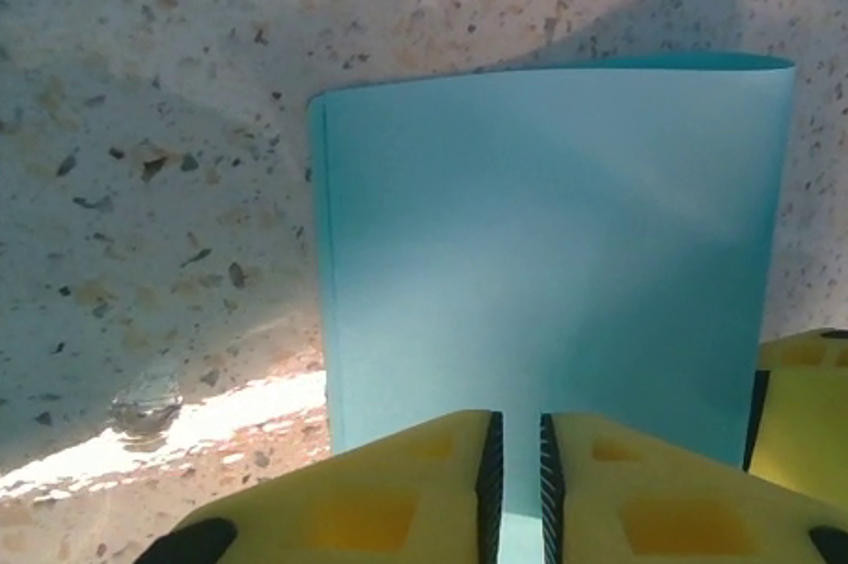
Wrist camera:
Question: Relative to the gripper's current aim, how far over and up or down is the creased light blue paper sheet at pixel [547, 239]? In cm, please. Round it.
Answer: Right: 0 centimeters; up: 1 centimeter

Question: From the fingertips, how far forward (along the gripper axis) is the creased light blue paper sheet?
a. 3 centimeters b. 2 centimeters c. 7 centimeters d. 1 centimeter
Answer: a

